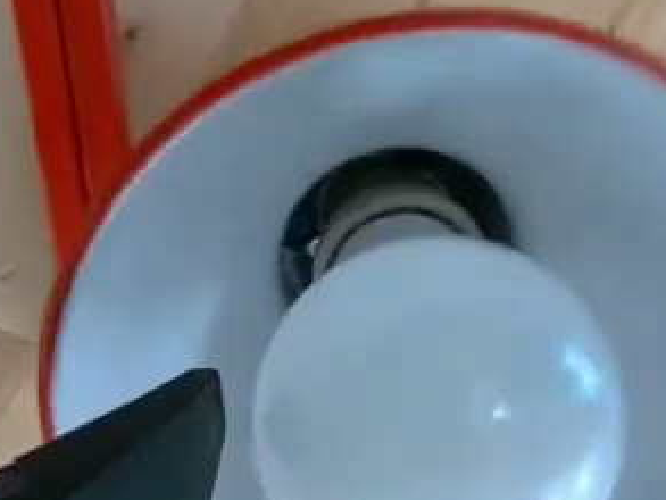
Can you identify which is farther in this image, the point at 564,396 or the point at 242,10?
the point at 242,10

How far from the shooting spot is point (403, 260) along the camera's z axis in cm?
11.1

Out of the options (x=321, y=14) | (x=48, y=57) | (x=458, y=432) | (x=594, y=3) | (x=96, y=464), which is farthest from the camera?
(x=594, y=3)

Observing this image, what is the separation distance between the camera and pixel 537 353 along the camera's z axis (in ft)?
0.35

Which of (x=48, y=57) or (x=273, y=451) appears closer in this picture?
(x=273, y=451)

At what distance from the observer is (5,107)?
0.675 ft

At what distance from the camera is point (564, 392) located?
0.11 m

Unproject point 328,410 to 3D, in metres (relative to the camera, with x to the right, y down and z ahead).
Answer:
(0.000, 0.024, 0.110)

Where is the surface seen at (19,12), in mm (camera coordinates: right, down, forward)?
(-78, -59, 195)

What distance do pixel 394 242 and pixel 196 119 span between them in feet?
0.13

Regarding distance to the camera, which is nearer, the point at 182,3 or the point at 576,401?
the point at 576,401

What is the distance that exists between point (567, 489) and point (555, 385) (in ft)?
0.05

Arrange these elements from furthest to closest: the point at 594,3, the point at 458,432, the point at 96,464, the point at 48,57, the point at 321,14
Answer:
the point at 594,3 → the point at 321,14 → the point at 48,57 → the point at 458,432 → the point at 96,464

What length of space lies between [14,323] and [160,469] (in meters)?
0.15

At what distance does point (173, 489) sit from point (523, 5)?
0.20 metres

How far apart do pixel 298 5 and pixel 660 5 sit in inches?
5.30

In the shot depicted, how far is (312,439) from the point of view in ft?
0.36

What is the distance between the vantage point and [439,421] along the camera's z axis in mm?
107

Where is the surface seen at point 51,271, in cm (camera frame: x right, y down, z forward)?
(-7.9, 0.6, 21.9)

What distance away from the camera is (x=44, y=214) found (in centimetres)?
21.5

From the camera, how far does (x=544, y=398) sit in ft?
0.35

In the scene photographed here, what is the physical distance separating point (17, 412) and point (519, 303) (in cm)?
17.3

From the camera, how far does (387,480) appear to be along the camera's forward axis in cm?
10.6
